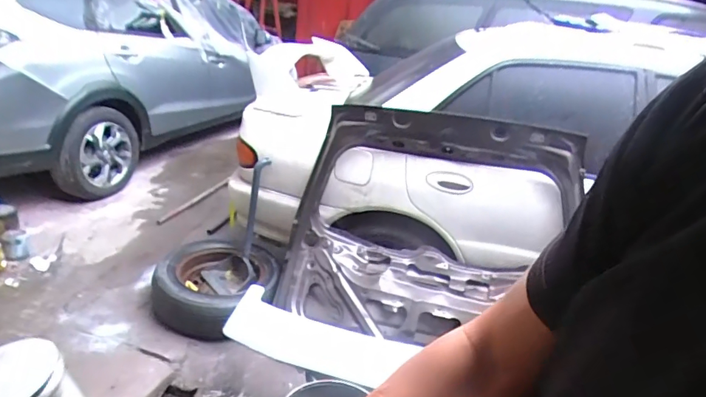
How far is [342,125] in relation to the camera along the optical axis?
5.941ft

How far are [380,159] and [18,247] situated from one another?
182.4cm

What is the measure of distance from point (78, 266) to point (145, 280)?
15.45 inches

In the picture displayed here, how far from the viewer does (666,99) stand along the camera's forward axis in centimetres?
25.0

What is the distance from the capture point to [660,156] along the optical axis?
0.24 m

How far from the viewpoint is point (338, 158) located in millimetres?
1878

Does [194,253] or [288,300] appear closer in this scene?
[288,300]

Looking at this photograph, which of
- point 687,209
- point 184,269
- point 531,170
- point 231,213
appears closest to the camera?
point 687,209

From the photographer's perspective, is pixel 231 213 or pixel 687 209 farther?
pixel 231 213

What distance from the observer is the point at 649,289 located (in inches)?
9.11

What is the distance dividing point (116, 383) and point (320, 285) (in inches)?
31.81

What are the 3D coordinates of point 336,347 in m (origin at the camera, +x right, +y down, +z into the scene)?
(-0.053, 0.491, 1.515)

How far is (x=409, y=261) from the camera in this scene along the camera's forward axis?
1.89m

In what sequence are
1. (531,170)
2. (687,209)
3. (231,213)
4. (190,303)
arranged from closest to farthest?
(687,209) → (531,170) → (190,303) → (231,213)

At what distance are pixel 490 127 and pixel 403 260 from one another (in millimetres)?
625

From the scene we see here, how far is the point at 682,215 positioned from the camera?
8.66 inches

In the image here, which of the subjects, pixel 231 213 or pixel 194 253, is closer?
pixel 194 253

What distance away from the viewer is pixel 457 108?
1823 mm

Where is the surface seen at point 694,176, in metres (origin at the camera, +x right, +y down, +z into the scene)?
(0.162, -0.010, 0.218)

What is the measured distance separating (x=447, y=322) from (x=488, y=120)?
0.79 meters

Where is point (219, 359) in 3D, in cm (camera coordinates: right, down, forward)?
(-53.2, 64.3, 183.6)

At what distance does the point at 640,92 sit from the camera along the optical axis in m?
1.74

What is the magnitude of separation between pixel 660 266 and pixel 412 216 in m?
1.69
